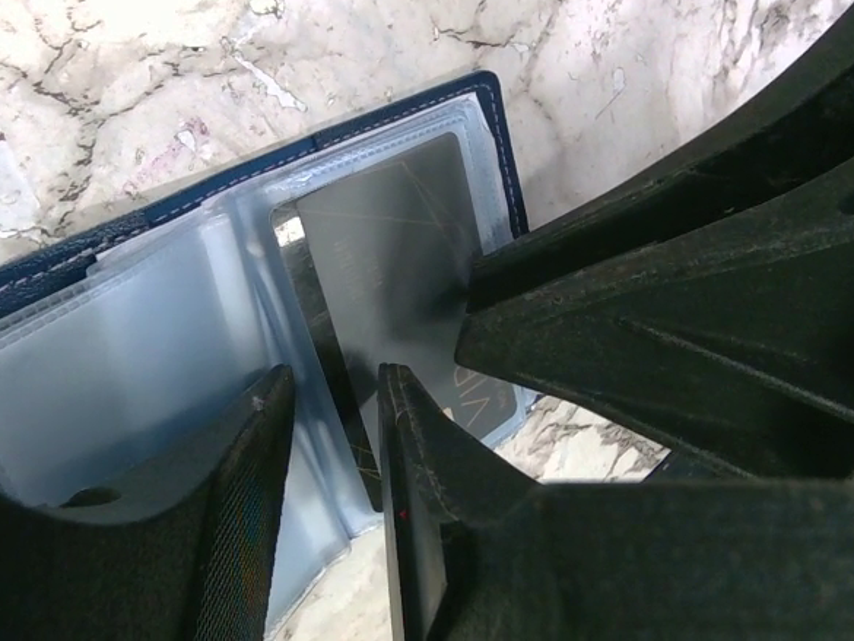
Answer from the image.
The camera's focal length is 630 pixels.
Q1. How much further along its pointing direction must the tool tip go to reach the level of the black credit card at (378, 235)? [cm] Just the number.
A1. 2.7

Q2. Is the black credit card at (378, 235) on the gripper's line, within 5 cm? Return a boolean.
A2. True

